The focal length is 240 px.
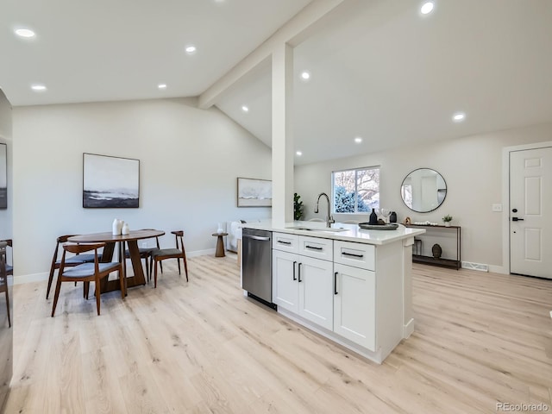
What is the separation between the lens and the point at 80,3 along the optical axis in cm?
209

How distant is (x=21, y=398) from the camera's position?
56.6 inches

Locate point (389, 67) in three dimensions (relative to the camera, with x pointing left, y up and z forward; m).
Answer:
(-1.63, 2.00, 3.47)

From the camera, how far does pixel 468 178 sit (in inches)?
173

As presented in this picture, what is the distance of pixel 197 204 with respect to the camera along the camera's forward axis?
5.54 meters

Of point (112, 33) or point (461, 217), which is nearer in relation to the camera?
point (112, 33)

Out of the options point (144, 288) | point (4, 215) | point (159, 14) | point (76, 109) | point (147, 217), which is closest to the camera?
point (4, 215)

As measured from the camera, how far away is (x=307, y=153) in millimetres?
6668

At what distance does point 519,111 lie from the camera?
366cm

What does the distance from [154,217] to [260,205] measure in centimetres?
272

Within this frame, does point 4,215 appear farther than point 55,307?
No

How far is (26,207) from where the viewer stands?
3.64 meters

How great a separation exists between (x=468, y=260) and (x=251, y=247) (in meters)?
4.12

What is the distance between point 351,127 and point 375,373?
4.45 m

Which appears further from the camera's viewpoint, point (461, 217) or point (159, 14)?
point (461, 217)

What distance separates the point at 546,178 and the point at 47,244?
783cm

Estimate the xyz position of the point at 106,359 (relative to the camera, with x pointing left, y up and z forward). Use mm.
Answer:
(1280, -1150, 1827)

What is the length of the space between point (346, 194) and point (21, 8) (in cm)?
606

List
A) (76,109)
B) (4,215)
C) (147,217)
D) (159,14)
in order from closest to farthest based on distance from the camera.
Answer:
(4,215)
(159,14)
(76,109)
(147,217)

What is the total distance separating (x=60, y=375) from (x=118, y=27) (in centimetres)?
315

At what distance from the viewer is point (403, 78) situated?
3.60 meters

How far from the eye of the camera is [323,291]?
6.84 feet

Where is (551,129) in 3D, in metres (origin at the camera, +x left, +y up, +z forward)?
(-4.18, 1.17, 3.67)
